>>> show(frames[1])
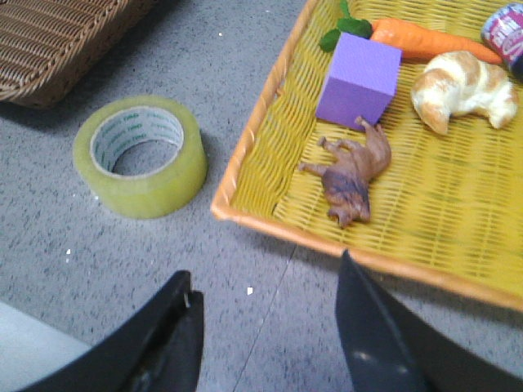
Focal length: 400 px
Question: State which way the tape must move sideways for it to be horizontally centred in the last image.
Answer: Right

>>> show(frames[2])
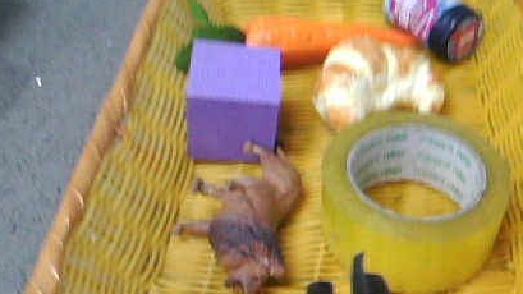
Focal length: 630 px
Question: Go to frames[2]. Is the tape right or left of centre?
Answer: Right

